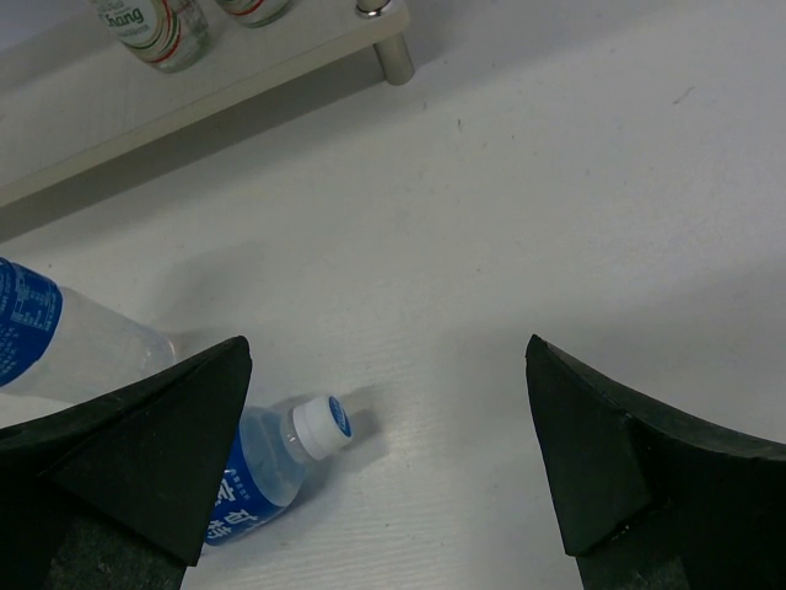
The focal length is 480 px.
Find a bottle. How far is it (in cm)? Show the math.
Position in the image: (69, 349)
Endpoints: (46, 395), (91, 301)
Span in pixels = sqrt((91 - 46)^2 + (395 - 301)^2) = 104 px
Physical span ≈ 5.8 cm
Distance from the camera = focal length * physical span / span in pixels = 480 * 5.8 / 104 = 26.8 cm
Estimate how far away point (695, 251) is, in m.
0.273
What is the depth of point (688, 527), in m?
0.063
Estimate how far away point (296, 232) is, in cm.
36.0
